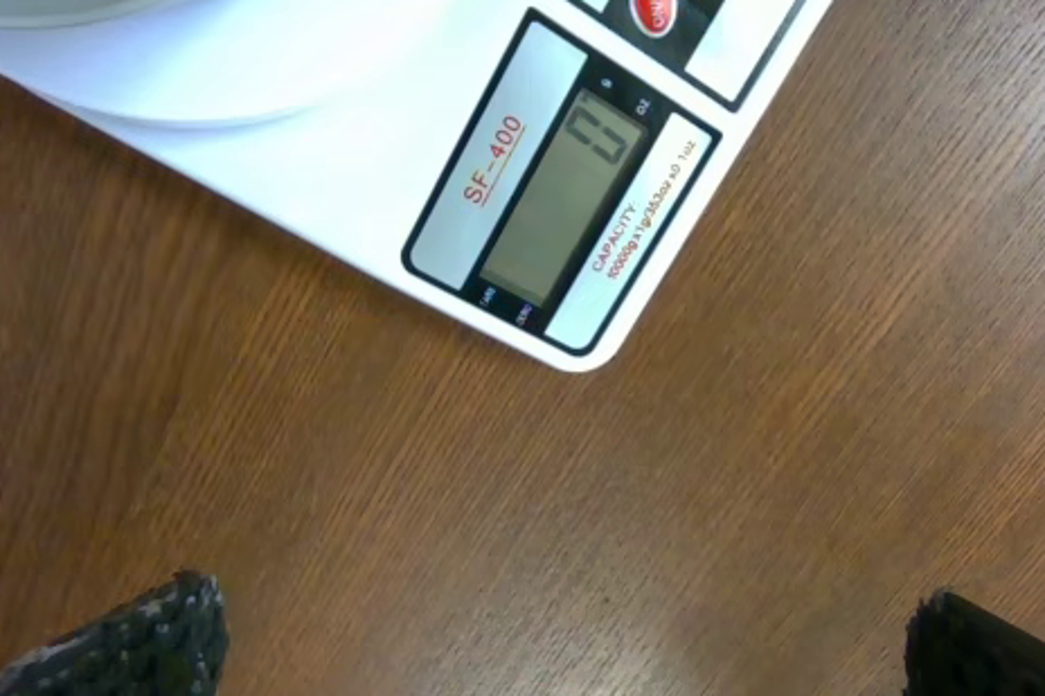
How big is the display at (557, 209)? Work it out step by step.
Real size ~ 5.1 cm
Endpoints: (512, 292), (613, 109)
Apparent size = sqrt((613 - 512)**2 + (292 - 109)**2) = 209 px
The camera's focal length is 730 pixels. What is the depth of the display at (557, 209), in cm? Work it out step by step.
Distance = focal length * real size / apparent size = 730 * 5.1 / 209 = 17.8 cm
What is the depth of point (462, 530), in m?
0.227
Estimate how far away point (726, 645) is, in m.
0.245
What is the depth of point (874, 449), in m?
0.228
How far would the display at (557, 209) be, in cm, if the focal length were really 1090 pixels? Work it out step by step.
Distance = focal length * real size / apparent size = 1090 * 5.1 / 209 = 26.6 cm
